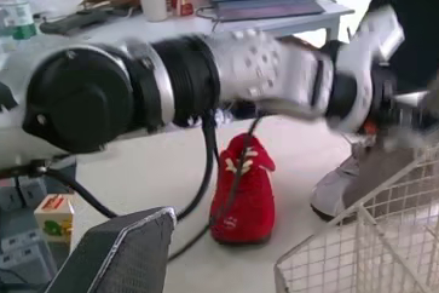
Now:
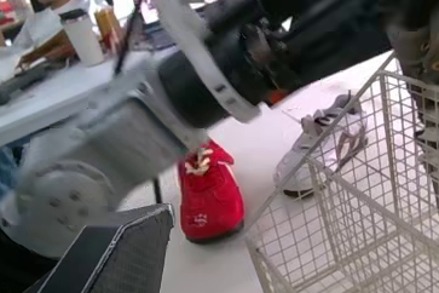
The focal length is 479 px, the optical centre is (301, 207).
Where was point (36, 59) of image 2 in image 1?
[101, 2]
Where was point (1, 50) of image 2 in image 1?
out of view
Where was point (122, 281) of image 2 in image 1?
on the gripper
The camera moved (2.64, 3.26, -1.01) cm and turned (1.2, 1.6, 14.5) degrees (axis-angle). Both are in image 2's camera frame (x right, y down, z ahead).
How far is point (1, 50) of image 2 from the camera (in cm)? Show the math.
In image 1: out of view, so can't triangulate
Estimated depth ≈ 156.8 cm
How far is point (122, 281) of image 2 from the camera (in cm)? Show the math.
In image 1: it moves with the camera, so can't triangulate
Estimated depth ≈ 7.5 cm
